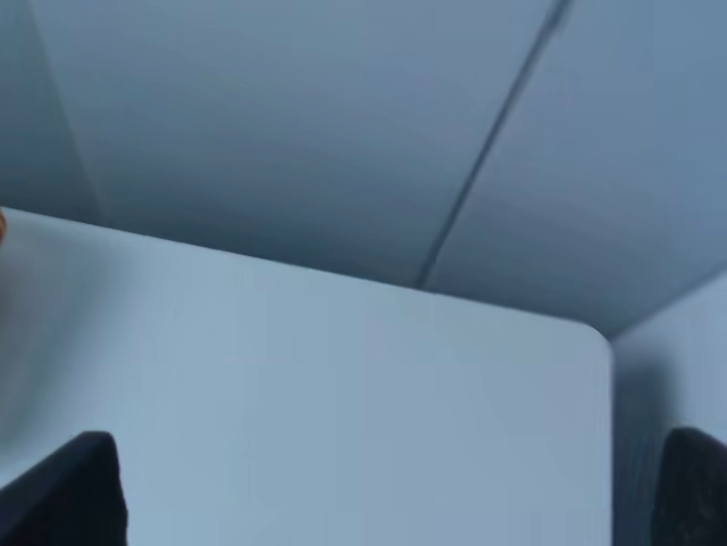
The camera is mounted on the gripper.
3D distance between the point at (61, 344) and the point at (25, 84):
24.6 centimeters
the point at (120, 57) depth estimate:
56.1 centimeters
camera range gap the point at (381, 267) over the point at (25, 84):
16.8 centimeters
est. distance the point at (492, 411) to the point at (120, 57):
41.6 centimeters
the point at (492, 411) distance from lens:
55.7 centimeters
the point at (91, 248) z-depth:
57.2 centimeters
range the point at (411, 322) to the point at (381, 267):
20.8 centimeters
